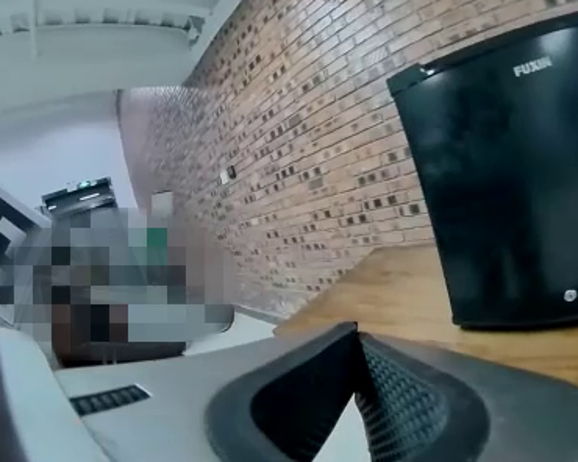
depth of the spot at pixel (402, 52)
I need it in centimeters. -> 69.2 cm.
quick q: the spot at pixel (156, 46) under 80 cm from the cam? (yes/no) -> No.
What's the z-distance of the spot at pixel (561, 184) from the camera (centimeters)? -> 17.2 cm.
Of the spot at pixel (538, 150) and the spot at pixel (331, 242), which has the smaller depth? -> The spot at pixel (538, 150).
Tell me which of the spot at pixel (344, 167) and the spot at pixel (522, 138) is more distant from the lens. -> The spot at pixel (344, 167).
